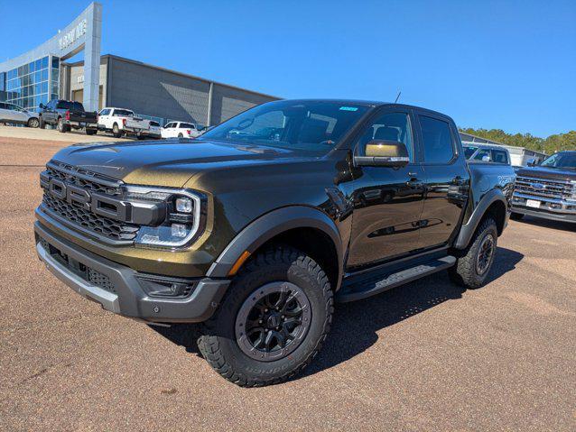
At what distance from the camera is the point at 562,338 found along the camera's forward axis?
4.02 meters

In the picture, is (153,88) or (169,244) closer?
(169,244)

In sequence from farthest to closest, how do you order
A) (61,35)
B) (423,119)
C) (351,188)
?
(61,35) > (423,119) > (351,188)

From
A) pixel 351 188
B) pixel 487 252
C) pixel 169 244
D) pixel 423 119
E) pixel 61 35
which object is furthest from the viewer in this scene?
pixel 61 35

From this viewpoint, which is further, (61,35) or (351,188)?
(61,35)

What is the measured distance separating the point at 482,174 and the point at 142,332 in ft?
13.2

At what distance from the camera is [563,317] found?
4567 mm

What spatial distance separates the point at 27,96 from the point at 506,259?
5133cm

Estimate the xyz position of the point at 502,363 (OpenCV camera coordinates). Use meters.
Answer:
(1.69, 1.16, 3.40)

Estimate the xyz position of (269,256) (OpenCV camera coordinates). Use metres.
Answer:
(-0.11, 0.25, 2.64)

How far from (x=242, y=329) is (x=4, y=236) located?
381cm

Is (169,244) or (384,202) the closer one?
(169,244)

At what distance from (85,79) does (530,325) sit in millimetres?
34995

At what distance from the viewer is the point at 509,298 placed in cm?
504

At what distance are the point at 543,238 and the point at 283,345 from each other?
8589mm

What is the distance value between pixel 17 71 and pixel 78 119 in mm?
29987

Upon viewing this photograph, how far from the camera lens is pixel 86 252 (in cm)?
252

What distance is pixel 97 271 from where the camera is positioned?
240 centimetres

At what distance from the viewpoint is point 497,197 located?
5135mm

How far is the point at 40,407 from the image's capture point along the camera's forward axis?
232 cm

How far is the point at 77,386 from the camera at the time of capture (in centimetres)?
253

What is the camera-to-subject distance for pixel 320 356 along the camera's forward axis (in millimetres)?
3214

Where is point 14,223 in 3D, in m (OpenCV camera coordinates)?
(-3.49, 0.09, 5.52)
